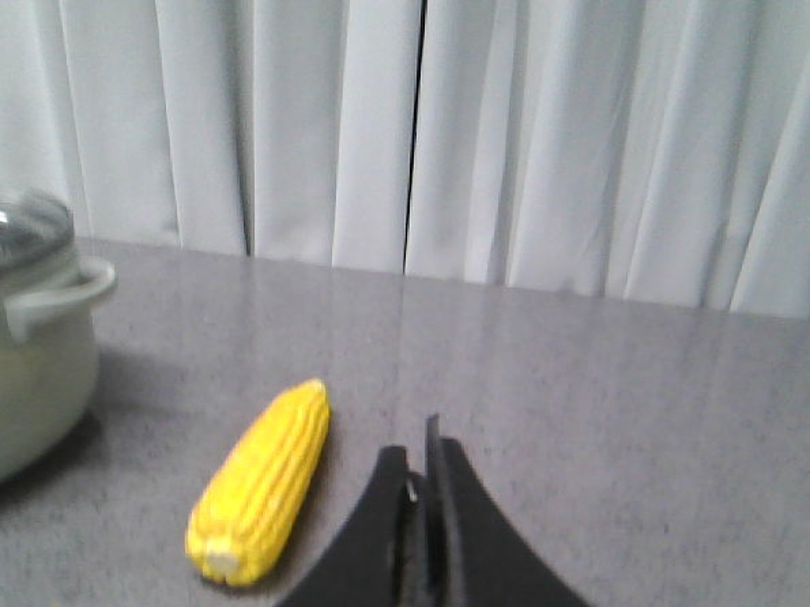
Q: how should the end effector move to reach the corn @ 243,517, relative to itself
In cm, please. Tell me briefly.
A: Looks like 8.9 cm to the left, 14.6 cm down and 18.3 cm forward.
